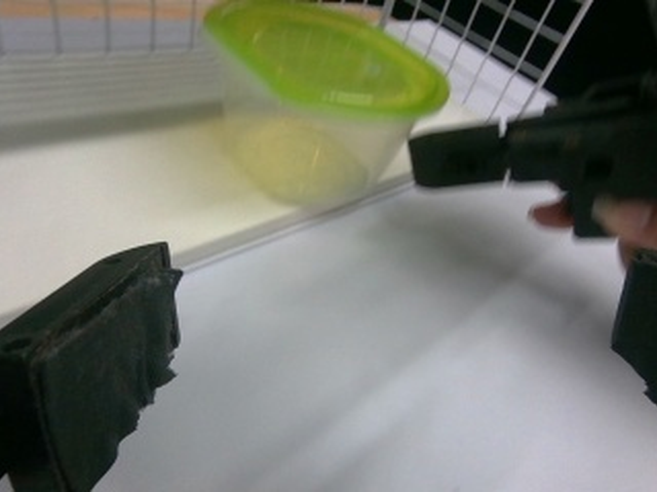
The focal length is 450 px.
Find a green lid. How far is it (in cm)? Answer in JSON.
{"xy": [329, 64], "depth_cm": 23.1}
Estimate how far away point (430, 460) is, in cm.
15.8
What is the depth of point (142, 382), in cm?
7.3
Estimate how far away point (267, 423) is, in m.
0.150
